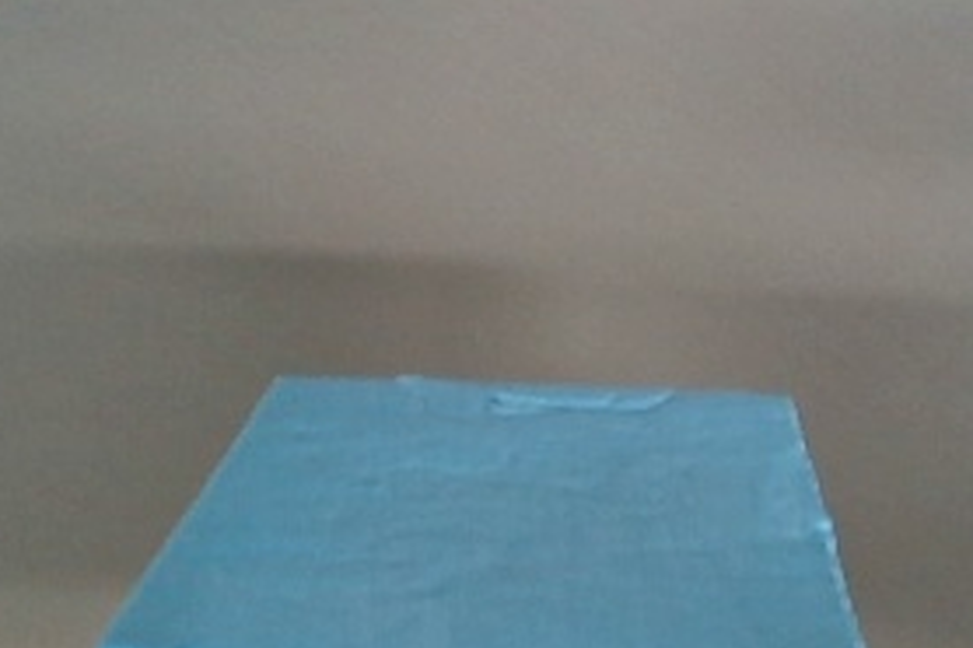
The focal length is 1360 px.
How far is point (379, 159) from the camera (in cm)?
23.1
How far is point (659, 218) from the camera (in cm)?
23.4
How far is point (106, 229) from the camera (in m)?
0.23
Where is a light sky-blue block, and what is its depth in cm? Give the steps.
Pixel: (488, 593)
Edge pixels: (135, 597), (845, 602)
Apparent size = sqrt((845 - 135)^2 + (602 - 597)^2) = 710 px
Actual size ≈ 6.2 cm
Depth = focal length * actual size / apparent size = 1360 * 6.2 / 710 = 11.9 cm
